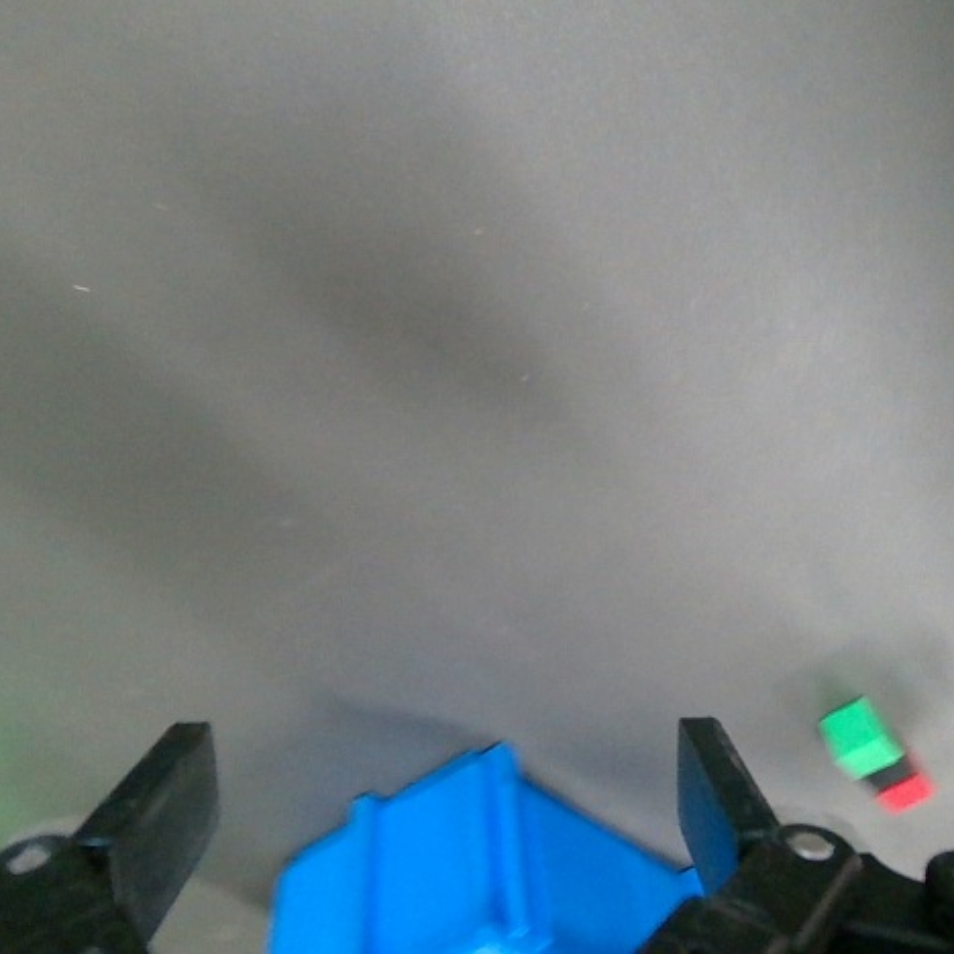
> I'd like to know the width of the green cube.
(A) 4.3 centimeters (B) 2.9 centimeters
(A) 4.3 centimeters
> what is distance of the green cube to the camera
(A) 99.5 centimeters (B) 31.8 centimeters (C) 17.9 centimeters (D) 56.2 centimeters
(D) 56.2 centimeters
